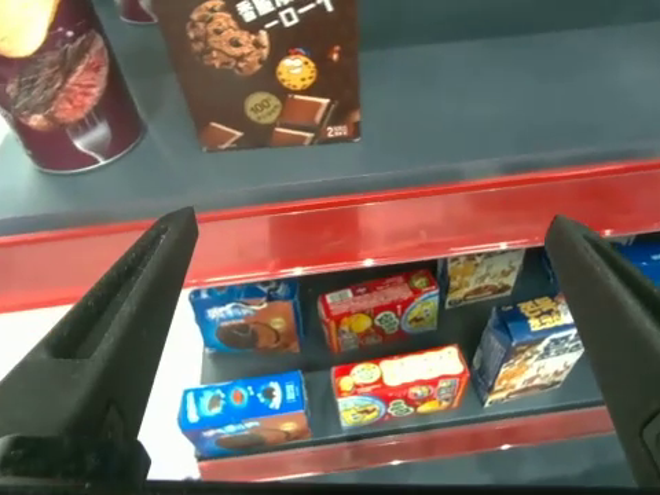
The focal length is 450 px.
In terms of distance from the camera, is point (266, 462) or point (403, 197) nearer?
point (403, 197)

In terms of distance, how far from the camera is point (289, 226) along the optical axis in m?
0.25

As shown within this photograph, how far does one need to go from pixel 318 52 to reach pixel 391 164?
73mm

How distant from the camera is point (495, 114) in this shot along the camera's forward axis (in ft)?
0.93

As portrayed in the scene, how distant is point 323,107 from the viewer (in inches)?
10.30

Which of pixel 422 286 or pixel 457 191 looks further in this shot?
pixel 422 286

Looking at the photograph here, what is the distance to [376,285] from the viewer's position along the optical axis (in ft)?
1.98

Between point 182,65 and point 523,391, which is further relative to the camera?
point 523,391

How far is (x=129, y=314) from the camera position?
0.09 meters

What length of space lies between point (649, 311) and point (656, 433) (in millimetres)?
24

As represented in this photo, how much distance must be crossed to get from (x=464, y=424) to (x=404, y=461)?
96mm

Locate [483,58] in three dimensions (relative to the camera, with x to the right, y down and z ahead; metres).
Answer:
(0.112, -0.138, 0.323)

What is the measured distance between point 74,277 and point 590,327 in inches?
10.05

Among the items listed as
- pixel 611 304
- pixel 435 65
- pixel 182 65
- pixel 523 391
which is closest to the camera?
pixel 611 304

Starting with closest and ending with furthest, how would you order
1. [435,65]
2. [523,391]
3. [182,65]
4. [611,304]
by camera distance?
[611,304]
[182,65]
[435,65]
[523,391]

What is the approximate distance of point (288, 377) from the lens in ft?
1.77

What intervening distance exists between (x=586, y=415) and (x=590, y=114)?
0.47 m

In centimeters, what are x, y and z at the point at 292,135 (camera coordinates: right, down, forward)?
(-2.3, -6.9, 27.3)

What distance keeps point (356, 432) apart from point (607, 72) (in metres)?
0.47

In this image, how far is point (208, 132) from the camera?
0.27 metres

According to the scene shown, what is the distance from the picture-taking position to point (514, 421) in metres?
0.57

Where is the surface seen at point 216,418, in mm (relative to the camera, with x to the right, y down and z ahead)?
(-131, 198, 516)

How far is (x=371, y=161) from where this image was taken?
26.5 cm
